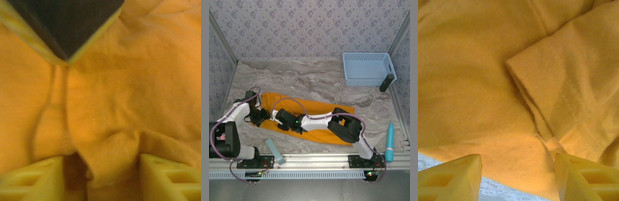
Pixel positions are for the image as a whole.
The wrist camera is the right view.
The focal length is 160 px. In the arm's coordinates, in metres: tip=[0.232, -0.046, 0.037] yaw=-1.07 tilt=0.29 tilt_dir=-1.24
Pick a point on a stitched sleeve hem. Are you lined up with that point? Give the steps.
Stitched sleeve hem: pixel (563, 104)
Where the gripper would land: (510, 143)
Error right in the picture ≈ 0.028 m
Error up in the picture ≈ 0.030 m
Picture right, in the arm's axes = (cos(yaw), sin(yaw)) = (cos(-1.07), sin(-1.07)) = (0.480, -0.877)
Picture up, in the arm's axes = (-sin(yaw), cos(yaw)) = (0.877, 0.480)
Move = error right × picture right + error up × picture up = 0.028 × (0.480, -0.877) + 0.030 × (0.877, 0.480) = (0.040, -0.010) m
Goal = tip + move = (0.232, -0.046) + (0.040, -0.010) = (0.272, -0.056) m
Length of the move = √(0.040² + (-0.010)²) = 0.041 m
Lined up (within 0.02 m)? 0.041 ≥ 0.02, so no
